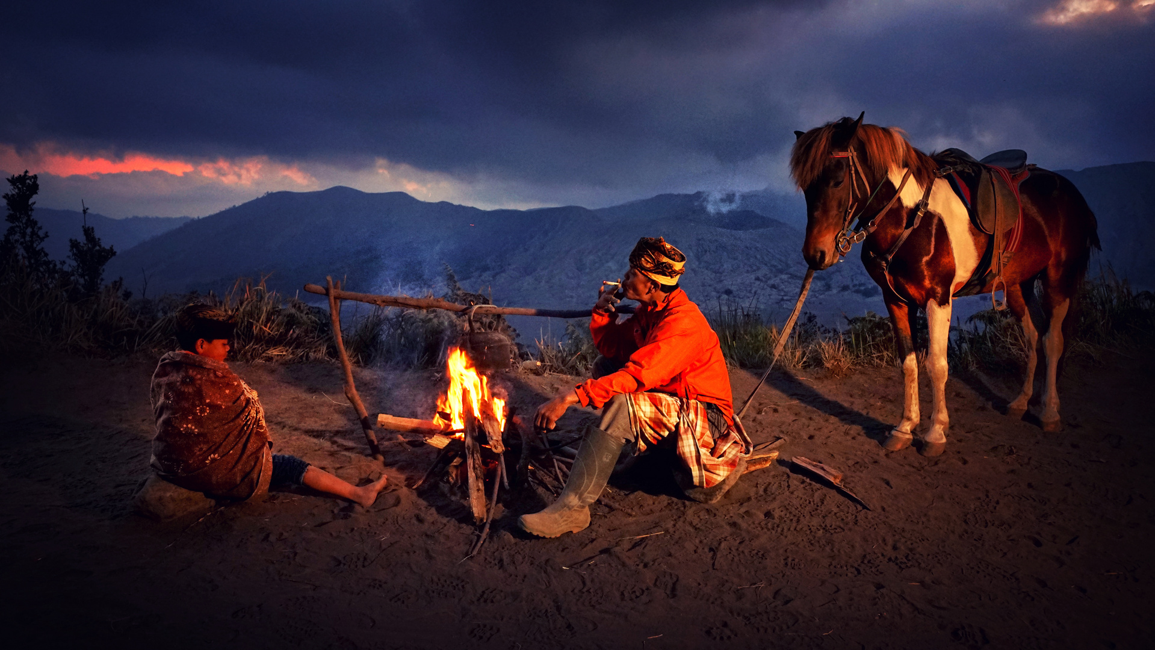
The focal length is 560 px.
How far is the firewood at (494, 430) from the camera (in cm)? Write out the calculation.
Edge pixels: (487, 411), (500, 454)
Physical size ≈ 30.4 cm
Size in the image = √((500 − 487)² + (454 − 411)²) = 45 px
Depth = focal length × physical size / size in the image = 560 × 30.4 / 45 = 378.3 cm
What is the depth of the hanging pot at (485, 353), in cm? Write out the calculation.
Edge pixels: (460, 346), (511, 346)
Physical size ≈ 34.6 cm
Size in the image = 511 − 460 = 51 px
Depth = focal length × physical size / size in the image = 560 × 34.6 / 51 = 379.9 cm
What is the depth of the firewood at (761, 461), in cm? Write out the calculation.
Edge pixels: (743, 473), (778, 450)
Physical size ≈ 30.0 cm
Size in the image = √((778 − 743)² + (473 − 450)²) = 42 px
Depth = focal length × physical size / size in the image = 560 × 30.0 / 42 = 400.0 cm
